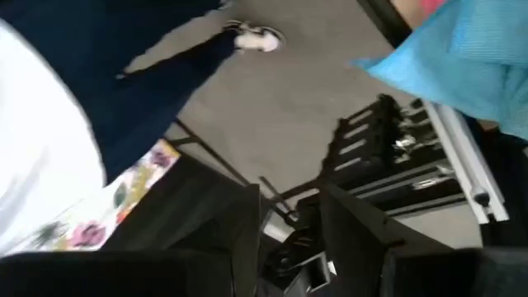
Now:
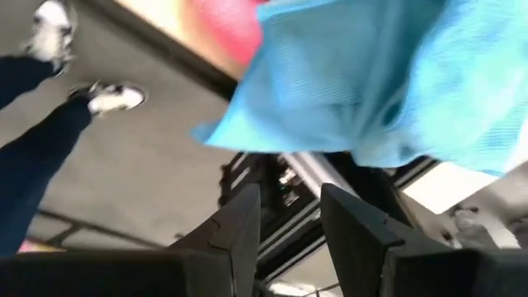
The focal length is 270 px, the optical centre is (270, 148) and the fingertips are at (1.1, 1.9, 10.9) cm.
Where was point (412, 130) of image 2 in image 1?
out of view
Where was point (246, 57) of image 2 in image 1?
[431, 5]
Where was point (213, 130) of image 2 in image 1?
[379, 61]
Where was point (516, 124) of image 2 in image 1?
out of view
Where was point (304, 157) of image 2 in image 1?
[447, 112]
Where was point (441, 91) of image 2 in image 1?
out of view
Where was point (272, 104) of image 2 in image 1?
[441, 53]
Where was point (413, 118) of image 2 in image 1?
out of view
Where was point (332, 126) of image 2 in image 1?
[489, 89]
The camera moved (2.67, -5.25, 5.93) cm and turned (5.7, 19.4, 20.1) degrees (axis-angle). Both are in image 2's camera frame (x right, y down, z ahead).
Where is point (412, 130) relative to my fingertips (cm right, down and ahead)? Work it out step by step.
Same point in image 1: out of view, so can't triangulate
Estimated depth ~ 15.2 cm
Right of the camera = (x - centre x) * depth / focal length = (412 - 270) * 15.2 / 270 = 8.0 cm
Down from the camera = (y - centre y) * depth / focal length = (130 - 148) * 15.2 / 270 = -1.0 cm
Offset = (right, down, depth) - fingertips = (8.0, -1.0, 15.2) - (1.1, 1.9, 10.9) = (6.9, -2.9, 4.3) cm
Between the fingers? no
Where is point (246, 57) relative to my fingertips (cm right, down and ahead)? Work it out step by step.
Same point in image 1: (431, 5)
Lens distortion: small
With the camera's turn undone = (431, 5) rotated by (-5.7, -19.4, -20.1) degrees = (277, 24)
Parallax in y = 24 - 57 = -33 px
Pixels from centre = 24 - 148 = -124 px
Depth = (focal length * move down - pixels from centre * move ahead) / parallax = (270 * (-5.25) - (-124) * 5.93) / (-33) = (-1417.5 - (-735.32)) / (-33) = -682.18 / (-33) = 20.7 cm
Right of the camera = (x - centre x) * depth / focal length = (246 - 270) * 20.7 / 270 = -1.8 cm
Down from the camera = (y - centre y) * depth / focal length = (57 - 148) * 20.7 / 270 = -7.0 cm
Offset = (right, down, depth) - fingertips = (-1.8, -7.0, 20.7) - (1.1, 1.9, 10.9) = (-2.9, -8.9, 9.8) cm
Between the fingers? no
